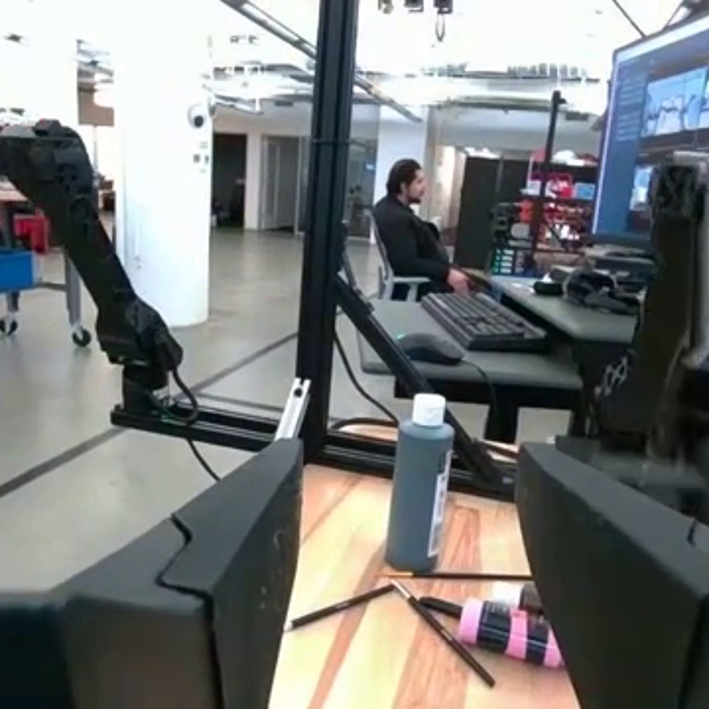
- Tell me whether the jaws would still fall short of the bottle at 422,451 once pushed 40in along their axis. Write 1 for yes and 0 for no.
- 0
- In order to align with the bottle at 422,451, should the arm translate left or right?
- Right.
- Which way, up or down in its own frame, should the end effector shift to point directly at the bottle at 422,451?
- Down.
